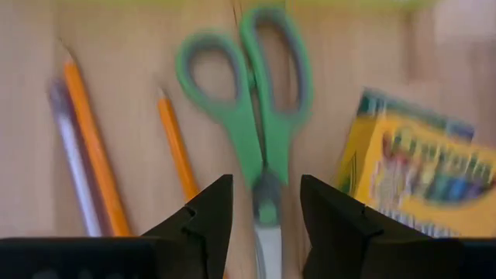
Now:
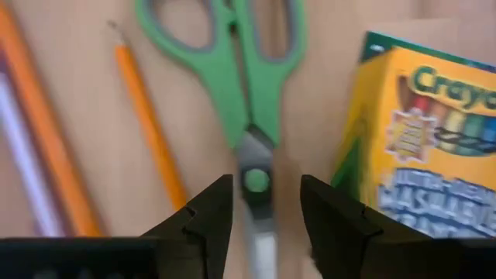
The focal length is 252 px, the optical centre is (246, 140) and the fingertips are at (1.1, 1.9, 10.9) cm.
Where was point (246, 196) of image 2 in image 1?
[257, 217]
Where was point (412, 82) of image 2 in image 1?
[394, 140]
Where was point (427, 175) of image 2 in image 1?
[402, 215]
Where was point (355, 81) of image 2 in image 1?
[350, 131]
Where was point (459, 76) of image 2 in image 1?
[432, 138]
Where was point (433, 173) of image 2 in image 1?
[407, 213]
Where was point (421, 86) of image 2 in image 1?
[401, 144]
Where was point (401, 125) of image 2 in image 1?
[383, 173]
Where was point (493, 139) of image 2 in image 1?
[457, 191]
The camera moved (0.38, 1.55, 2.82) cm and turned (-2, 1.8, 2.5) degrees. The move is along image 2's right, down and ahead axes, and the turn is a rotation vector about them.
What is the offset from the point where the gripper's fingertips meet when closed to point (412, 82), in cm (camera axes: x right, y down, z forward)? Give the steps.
In image 1: (394, 140)
Lens distortion: small
Corrected for the turn = (394, 140) rotated by (2, -1.8, -2.5) degrees = (383, 125)
Disparity in y = 125 - 82 = 43 px
Pixels from centre = 125 - 140 = -15 px
Depth = (focal length · move down - pixels from centre · move ahead) / disparity = (252 · 1.55 - (-15) · 2.82) / 43 = (390.6 - (-42.3)) / 43 = 432.9 / 43 = 10.1 cm
Right of the camera = (x - centre x) · depth / focal length = (412 - 246) · 10.1 / 252 = 6.7 cm
Down from the camera = (y - centre y) · depth / focal length = (82 - 140) · 10.1 / 252 = -2.3 cm
From the fingertips = (right, down, depth) - fingertips = (6.7, -2.3, 10.1) - (1.1, 1.9, 10.9) = (5.6, -4.2, -0.8) cm
Would closing now pinch that exact spot? no
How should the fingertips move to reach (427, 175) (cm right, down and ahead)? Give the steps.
In image 1: (402, 215)
Lens distortion: small
Corrected for the turn = (402, 215) rotated by (2, -1.8, -2.5) degrees = (393, 198)
Disparity in x = 393 - 427 = -34 px
Pixels from centre = 393 - 246 = 147 px
Depth = (focal length · move right - pixels from centre · move ahead) / disparity = (252 · 0.38 - 147 · 2.82) / (-34) = (95.76 - 414.54) / (-34) = -318.78 / (-34) = 9.4 cm
Right of the camera = (x - centre x) · depth / focal length = (427 - 246) · 9.4 / 252 = 6.8 cm
Down from the camera = (y - centre y) · depth / focal length = (175 - 140) · 9.4 / 252 = 1.3 cm
From the fingertips = (right, down, depth) - fingertips = (6.8, 1.3, 9.4) - (1.1, 1.9, 10.9) = (5.7, -0.6, -1.5) cm
Would closing now pinch that exact spot? no
